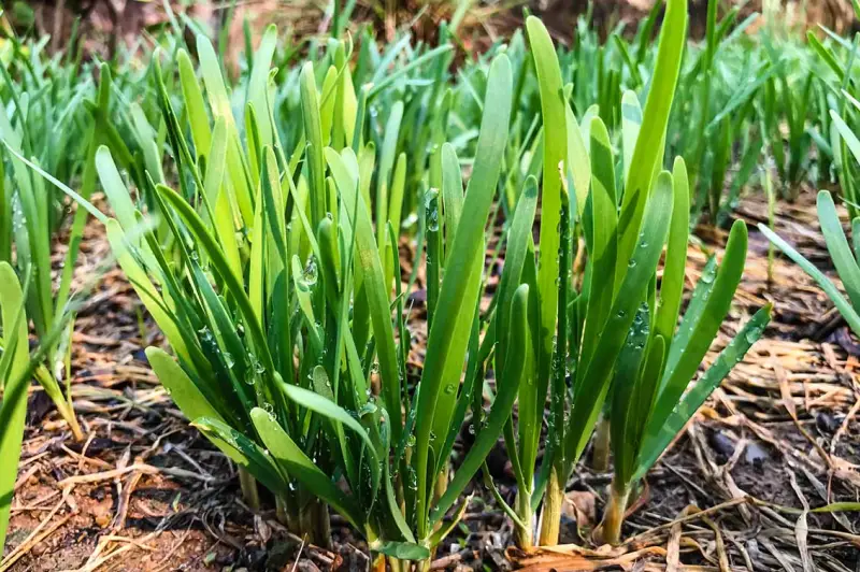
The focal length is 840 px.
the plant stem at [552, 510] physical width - 0.7 centimeters
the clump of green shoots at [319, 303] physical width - 16.0 centimeters
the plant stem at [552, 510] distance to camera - 34.9 centimeters
